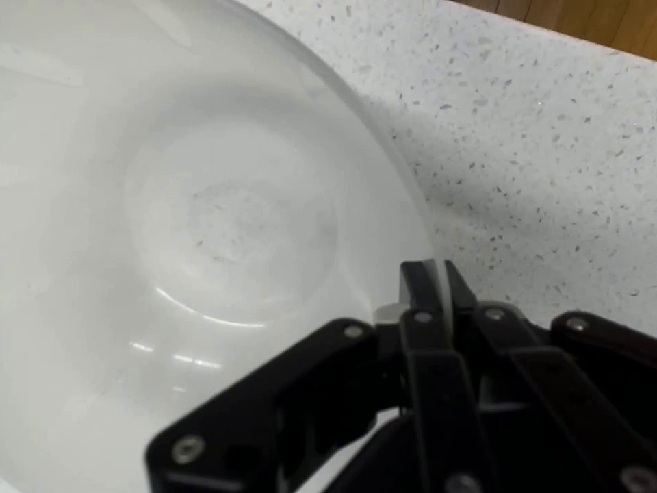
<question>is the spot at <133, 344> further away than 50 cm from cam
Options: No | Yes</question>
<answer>No</answer>
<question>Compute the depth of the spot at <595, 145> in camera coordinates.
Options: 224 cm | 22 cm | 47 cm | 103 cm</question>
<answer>22 cm</answer>
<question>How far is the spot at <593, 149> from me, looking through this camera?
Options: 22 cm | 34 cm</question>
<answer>22 cm</answer>
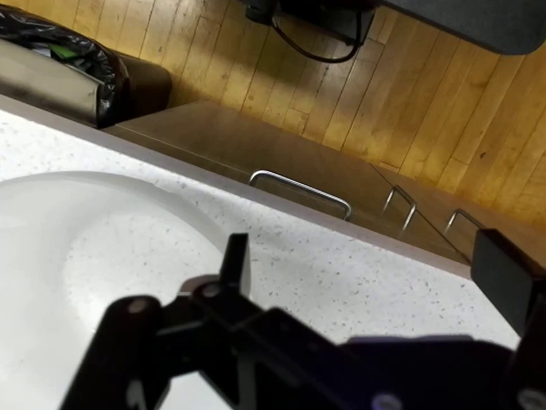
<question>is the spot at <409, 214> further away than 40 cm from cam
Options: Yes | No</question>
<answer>Yes</answer>
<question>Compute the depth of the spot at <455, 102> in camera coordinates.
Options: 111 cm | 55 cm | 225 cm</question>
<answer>111 cm</answer>
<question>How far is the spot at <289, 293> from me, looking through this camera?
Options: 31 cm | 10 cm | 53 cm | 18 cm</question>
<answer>31 cm</answer>
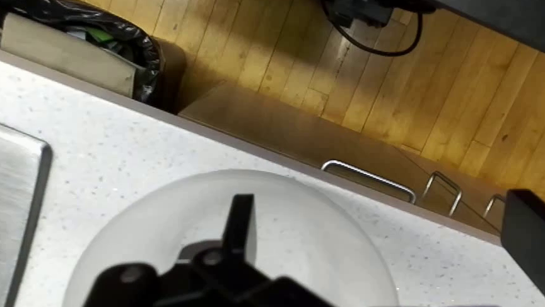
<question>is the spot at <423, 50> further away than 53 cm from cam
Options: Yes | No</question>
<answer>Yes</answer>
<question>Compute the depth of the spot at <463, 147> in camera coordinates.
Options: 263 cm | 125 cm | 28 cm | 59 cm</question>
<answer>125 cm</answer>
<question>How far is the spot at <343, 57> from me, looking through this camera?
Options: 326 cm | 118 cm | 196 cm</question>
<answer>118 cm</answer>
